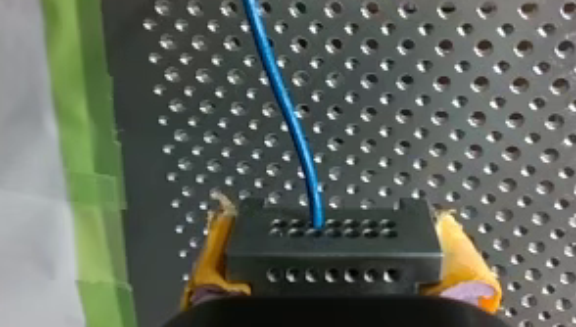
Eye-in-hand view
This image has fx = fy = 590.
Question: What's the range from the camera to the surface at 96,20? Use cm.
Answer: 35.8 cm

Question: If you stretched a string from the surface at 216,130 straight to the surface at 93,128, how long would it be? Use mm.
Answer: 85 mm

